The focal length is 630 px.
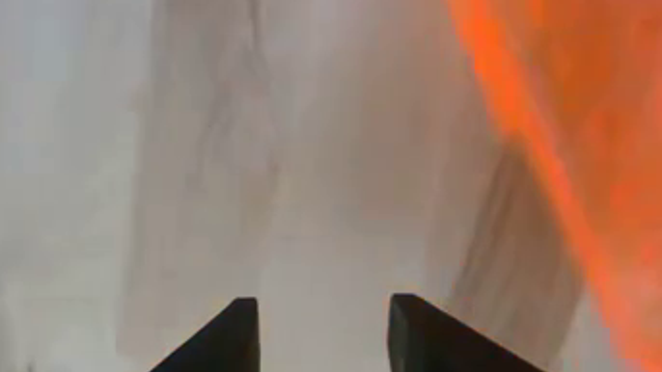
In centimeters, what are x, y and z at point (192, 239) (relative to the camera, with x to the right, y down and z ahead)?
(-4.2, 1.6, 18.5)

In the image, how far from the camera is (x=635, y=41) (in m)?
0.16

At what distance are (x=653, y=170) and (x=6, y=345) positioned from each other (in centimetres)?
20.1

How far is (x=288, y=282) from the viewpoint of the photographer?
0.605 ft

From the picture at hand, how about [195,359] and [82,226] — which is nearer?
[195,359]

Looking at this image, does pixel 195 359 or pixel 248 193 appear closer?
pixel 195 359

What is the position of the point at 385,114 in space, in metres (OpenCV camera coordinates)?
(0.014, -0.019, 0.174)

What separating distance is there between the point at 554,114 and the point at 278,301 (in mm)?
92

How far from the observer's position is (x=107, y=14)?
0.18 metres

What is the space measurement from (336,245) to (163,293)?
0.06 metres

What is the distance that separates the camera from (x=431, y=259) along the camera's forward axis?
17.9cm

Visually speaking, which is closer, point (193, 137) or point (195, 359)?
point (195, 359)

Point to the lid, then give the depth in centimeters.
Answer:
[655,97], 16.4 centimeters

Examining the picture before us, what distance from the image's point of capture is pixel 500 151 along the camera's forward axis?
0.17 meters

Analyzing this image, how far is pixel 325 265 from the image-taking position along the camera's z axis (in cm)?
18.3

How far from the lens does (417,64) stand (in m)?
0.17

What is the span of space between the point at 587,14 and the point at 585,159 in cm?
3.6

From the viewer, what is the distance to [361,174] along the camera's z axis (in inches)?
6.99
